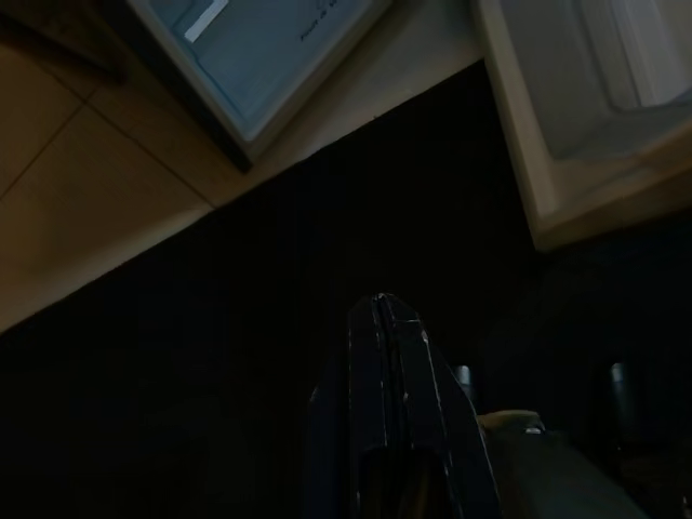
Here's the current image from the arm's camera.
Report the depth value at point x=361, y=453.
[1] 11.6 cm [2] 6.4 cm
[2] 6.4 cm

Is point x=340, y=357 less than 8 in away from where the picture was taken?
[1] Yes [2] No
[1] Yes

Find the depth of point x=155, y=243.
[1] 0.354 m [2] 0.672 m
[2] 0.672 m

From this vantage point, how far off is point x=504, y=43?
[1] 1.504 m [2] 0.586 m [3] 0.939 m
[2] 0.586 m

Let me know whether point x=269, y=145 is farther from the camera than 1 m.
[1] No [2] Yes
[1] No

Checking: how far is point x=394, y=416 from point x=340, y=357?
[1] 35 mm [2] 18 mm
[2] 18 mm

